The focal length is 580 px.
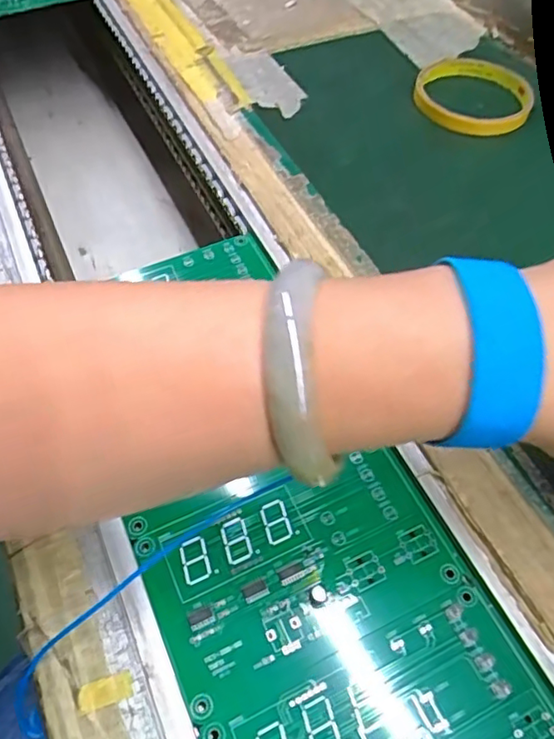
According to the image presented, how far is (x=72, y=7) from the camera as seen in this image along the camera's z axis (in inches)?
21.73

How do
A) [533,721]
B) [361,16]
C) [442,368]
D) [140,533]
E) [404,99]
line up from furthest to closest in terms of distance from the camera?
1. [361,16]
2. [404,99]
3. [140,533]
4. [533,721]
5. [442,368]

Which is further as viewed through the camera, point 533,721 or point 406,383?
point 533,721

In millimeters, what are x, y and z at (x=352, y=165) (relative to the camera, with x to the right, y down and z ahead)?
(51, -139, 396)

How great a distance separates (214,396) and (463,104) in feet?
1.248

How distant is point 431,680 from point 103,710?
0.121 meters

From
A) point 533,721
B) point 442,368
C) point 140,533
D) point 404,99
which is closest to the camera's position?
point 442,368

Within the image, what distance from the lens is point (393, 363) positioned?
0.157 m

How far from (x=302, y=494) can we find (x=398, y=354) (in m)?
0.123

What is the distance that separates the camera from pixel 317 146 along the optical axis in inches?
15.89

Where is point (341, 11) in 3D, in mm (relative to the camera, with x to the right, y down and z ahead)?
(56, -312, 508)

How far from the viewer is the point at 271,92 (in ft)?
1.399

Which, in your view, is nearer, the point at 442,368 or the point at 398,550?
the point at 442,368

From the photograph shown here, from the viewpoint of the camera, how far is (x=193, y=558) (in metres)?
0.247

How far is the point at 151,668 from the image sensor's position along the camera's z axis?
0.219m

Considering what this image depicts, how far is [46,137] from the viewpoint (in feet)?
1.990

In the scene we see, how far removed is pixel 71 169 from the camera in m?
0.614

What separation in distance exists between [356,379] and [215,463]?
49 millimetres

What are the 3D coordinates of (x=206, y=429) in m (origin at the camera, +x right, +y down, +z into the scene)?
(-0.020, 0.017, 0.164)

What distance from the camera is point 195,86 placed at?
429mm

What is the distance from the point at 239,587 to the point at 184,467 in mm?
92

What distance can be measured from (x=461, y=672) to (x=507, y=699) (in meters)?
0.018
